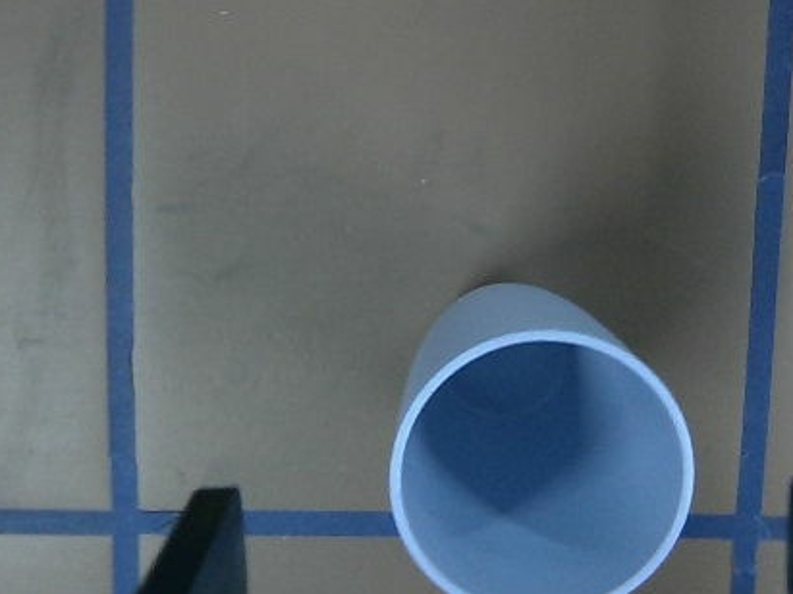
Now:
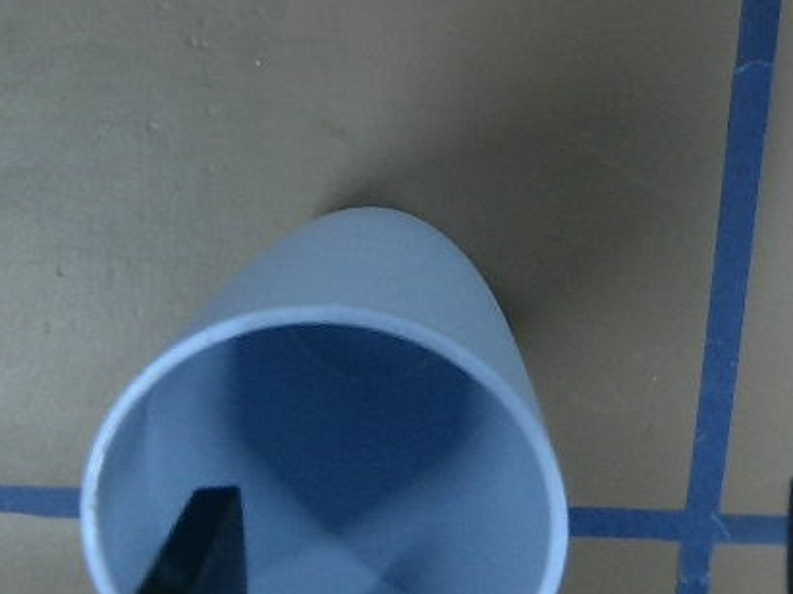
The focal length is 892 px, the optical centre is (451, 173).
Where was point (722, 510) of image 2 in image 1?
[763, 513]
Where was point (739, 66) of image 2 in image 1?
[761, 177]
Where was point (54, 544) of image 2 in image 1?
[251, 557]
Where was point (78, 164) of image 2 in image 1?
[289, 257]
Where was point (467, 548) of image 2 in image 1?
[608, 510]
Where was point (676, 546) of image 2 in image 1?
[729, 544]
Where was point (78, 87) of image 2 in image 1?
[293, 201]
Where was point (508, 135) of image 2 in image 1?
[600, 230]
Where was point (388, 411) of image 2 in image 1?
[518, 436]
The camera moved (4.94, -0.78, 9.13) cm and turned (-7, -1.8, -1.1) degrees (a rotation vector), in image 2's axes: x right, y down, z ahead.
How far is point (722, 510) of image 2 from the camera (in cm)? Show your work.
In image 1: (763, 513)
Lens distortion: small
Without the rotation = (763, 513) rotated by (7, 1.8, 1.1) degrees = (777, 402)
Disparity in y = 402 − 510 = -108 px
Pixels from centre = 402 − 173 = 229 px
Depth = (focal length × move down − pixels from centre × move ahead) ÷ disparity = (892 × (-0.78) − 229 × 9.13) ÷ (-108) = (-695.76 − 2090.77) ÷ (-108) = -2786.53 ÷ (-108) = 25.8 cm
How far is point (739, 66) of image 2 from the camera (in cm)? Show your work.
In image 1: (761, 177)
Lens distortion: small
Without the rotation = (761, 177) rotated by (7, 1.8, 1.1) degrees = (796, 73)
Disparity in x = 796 − 739 = 57 px
Pixels from centre = 796 − 451 = 345 px
Depth = (focal length × move right − pixels from centre × move ahead) ÷ disparity = (892 × 4.94 − 345 × 9.13) ÷ 57 = (4406.48 − 3149.85) ÷ 57 = 1256.63 ÷ 57 = 22.0 cm
